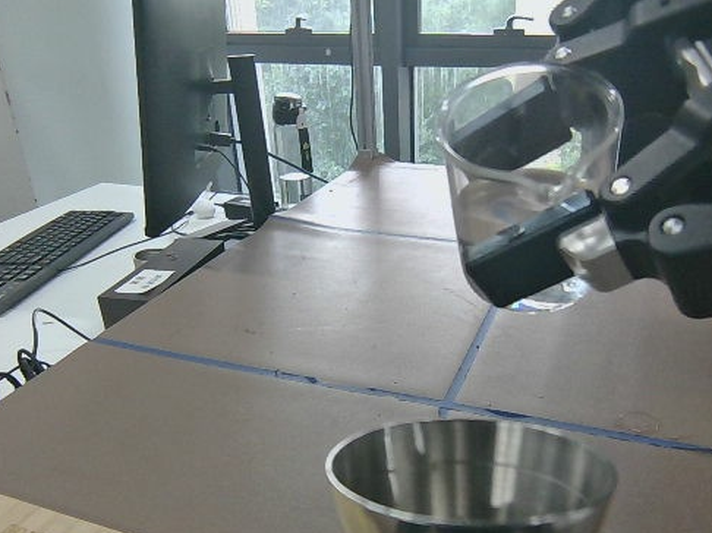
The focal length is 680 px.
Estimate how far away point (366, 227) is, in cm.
104.6
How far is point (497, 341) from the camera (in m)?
0.726
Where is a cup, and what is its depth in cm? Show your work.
Position in the image: (528, 138)
Edge pixels: (449, 181), (618, 93)
Size in pixels = √((618 − 449)² + (181 − 93)²) = 191 px
Actual size ≈ 5.0 cm
Depth = focal length × actual size / size in pixels = 680 × 5.0 / 191 = 17.8 cm
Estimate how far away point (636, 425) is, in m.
0.592
